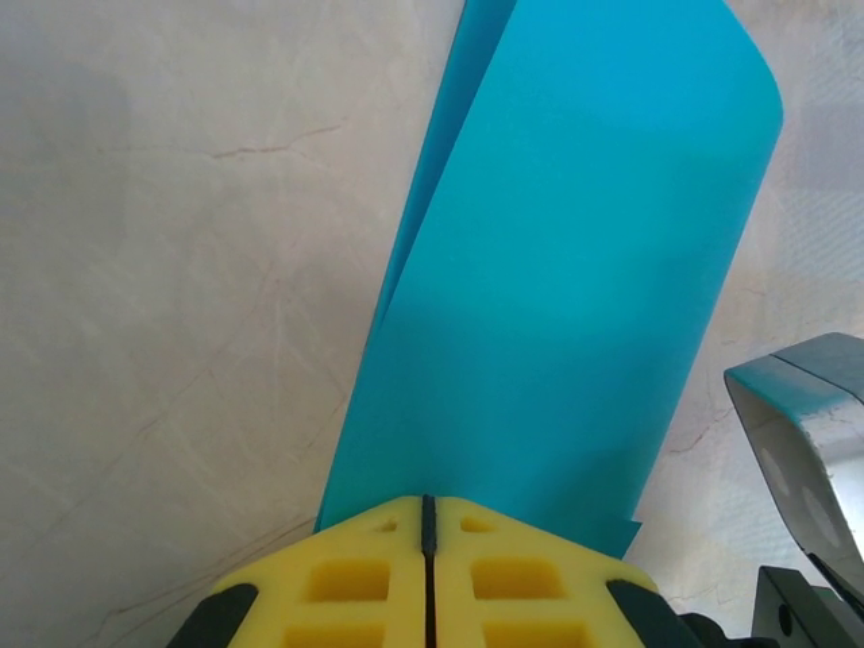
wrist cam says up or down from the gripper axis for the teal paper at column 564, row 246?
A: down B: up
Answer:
B
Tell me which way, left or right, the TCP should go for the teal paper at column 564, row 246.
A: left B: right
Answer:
B
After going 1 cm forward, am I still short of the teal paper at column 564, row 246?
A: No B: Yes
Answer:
B
